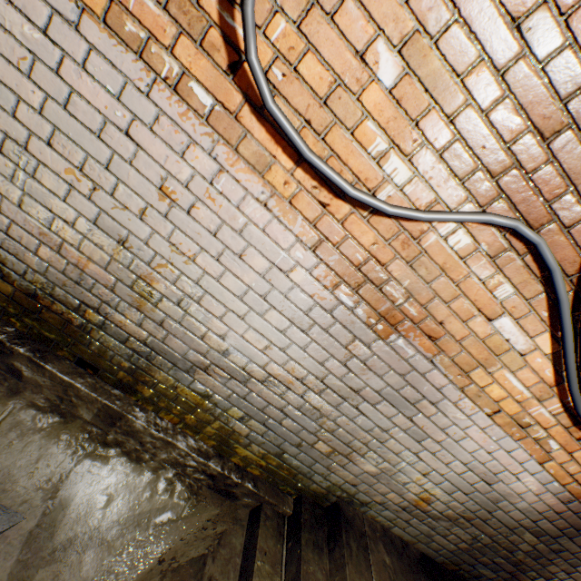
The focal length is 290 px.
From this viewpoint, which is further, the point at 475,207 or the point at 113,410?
the point at 113,410

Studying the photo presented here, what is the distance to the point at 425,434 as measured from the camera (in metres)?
1.93

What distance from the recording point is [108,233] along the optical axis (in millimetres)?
1449

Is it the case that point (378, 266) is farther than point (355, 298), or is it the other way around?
point (355, 298)

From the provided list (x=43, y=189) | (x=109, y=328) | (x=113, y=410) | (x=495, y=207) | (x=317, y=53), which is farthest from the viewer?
(x=113, y=410)

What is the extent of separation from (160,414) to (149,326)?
722 mm

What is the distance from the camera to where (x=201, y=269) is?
150cm

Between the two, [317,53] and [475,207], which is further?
[475,207]

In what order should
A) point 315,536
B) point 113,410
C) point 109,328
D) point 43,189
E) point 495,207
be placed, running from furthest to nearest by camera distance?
1. point 315,536
2. point 113,410
3. point 109,328
4. point 43,189
5. point 495,207

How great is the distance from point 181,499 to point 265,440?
0.69 m

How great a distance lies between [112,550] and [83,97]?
2386 mm

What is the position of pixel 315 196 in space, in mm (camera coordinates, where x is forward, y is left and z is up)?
(1296, -111, 419)

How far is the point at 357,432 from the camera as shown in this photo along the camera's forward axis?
196cm

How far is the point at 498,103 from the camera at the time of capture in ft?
3.44

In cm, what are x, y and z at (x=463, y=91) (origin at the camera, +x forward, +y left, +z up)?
(105, -62, 72)

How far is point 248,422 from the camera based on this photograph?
1980mm

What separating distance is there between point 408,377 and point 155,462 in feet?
5.87

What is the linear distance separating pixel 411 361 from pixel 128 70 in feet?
6.29

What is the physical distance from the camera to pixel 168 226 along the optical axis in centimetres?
141

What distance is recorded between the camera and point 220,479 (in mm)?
2098

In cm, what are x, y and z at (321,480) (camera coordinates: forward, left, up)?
(221, -24, -145)

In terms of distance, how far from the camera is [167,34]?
1.08 metres

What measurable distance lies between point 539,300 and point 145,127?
1.98m
